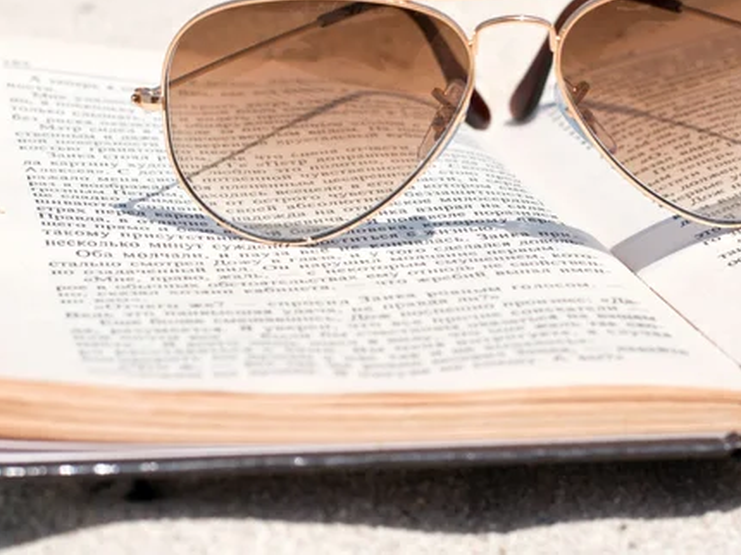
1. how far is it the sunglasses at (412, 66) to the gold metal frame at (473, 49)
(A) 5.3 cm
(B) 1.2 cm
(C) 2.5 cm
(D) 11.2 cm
B
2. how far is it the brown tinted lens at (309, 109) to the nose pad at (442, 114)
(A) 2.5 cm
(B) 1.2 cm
A
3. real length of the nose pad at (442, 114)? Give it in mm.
16 mm
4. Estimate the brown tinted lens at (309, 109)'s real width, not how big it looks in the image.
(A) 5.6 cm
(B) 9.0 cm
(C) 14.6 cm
A
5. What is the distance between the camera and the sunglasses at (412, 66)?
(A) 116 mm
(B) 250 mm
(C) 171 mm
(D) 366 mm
D
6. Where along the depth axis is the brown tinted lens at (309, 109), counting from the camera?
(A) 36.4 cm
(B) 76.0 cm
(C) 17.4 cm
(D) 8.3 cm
A
